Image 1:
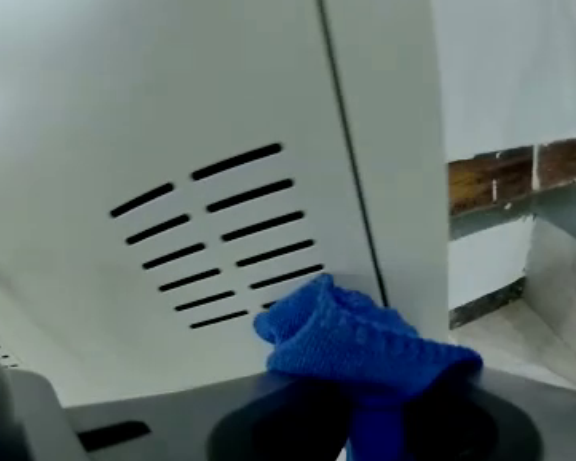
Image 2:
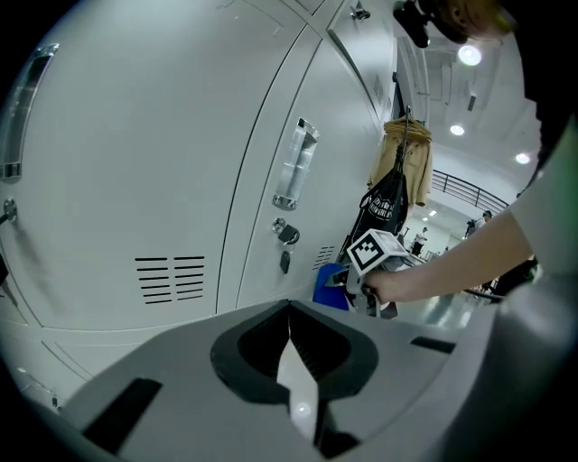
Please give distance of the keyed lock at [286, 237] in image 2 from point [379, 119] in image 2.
396 mm
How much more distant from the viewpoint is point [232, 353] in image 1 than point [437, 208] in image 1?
40 mm
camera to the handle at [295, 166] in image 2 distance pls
155 mm
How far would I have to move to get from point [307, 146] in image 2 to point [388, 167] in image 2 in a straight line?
1383 mm
